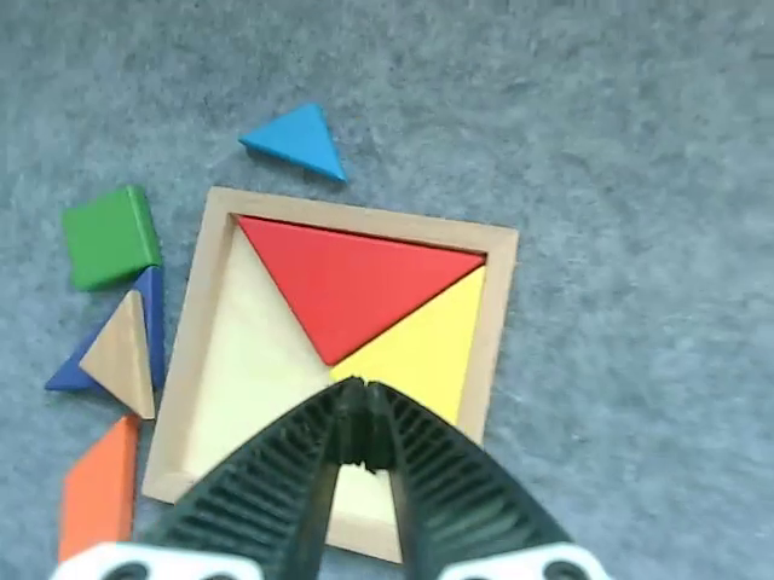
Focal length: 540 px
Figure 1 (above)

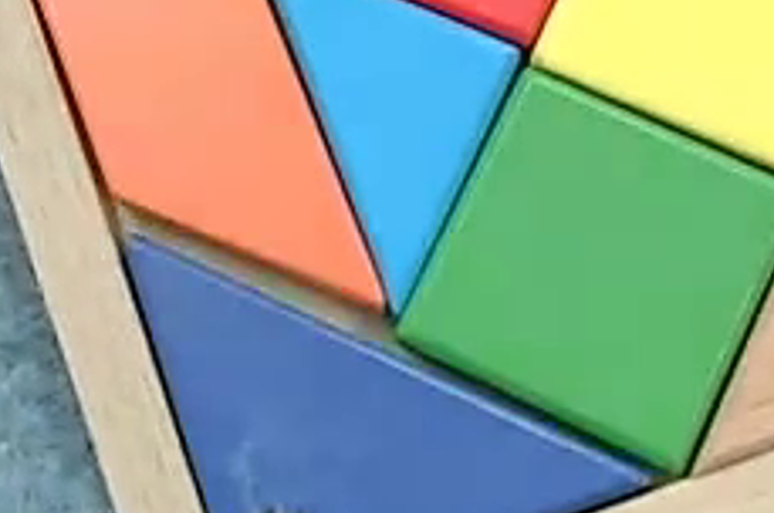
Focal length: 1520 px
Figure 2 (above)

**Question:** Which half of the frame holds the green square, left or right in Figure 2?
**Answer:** right

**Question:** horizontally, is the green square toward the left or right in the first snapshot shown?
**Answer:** left

